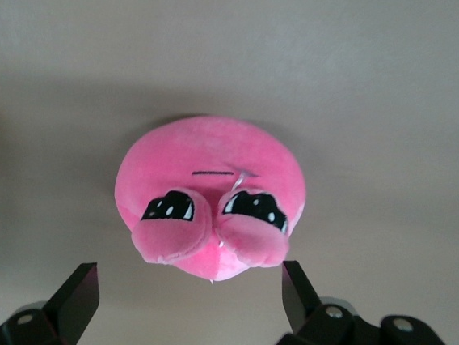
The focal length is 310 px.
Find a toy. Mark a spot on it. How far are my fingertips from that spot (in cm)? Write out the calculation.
Where the fingertips would meet: pixel (190, 266), depth ≈ 16.4 cm
Toy: pixel (210, 193), depth ≈ 23.9 cm
Forward = object depth - fingertip depth = 23.9 - 16.4 = 7.5 cm
Right of the fingertips ≈ 1.0 cm
Down from the fingertips ≈ -2.8 cm
Straight-line distance = √(forward² + right² + down²) = √(7.5² + 1.0² + (-2.8)²) = 8.1 cm
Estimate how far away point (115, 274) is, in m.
0.420
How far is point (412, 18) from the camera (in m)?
0.331
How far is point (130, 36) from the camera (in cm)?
34.5
